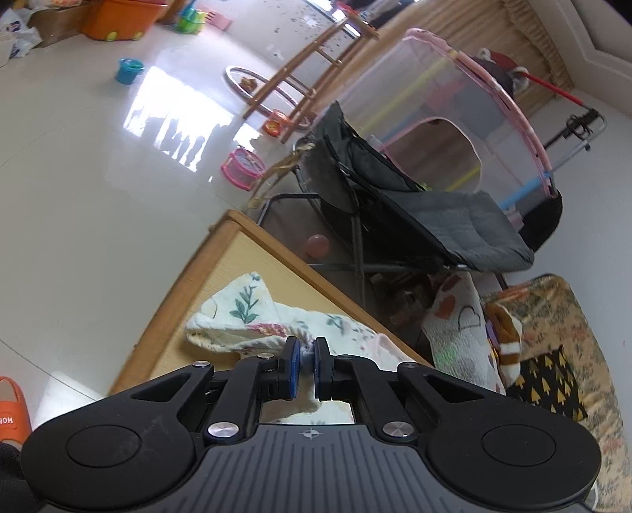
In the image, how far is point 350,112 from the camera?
1491 millimetres

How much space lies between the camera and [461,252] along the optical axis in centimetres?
84.3

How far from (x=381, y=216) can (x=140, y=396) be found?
72.0 centimetres

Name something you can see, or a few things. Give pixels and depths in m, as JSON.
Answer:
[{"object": "pink playpen", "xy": [474, 110], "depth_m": 0.995}, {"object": "dark folding chair", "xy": [414, 205], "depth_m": 1.118}]

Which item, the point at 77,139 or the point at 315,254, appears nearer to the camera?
the point at 77,139

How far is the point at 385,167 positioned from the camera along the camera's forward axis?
1.097 m

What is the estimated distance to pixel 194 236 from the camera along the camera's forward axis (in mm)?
864

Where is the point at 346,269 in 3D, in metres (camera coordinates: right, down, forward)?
(0.097, -0.012, 0.863)

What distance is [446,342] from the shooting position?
3.462ft

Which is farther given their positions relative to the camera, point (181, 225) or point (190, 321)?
point (181, 225)

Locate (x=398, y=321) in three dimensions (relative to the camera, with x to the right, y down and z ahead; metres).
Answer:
(0.392, 0.220, 1.315)

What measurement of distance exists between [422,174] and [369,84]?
67.3 cm

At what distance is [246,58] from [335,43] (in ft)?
3.058

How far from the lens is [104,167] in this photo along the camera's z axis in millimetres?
729

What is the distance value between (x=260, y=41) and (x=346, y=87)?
2.244 m

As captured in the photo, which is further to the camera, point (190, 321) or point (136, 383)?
point (190, 321)

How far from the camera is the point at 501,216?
38.62 inches

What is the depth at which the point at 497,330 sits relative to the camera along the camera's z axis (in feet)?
3.615
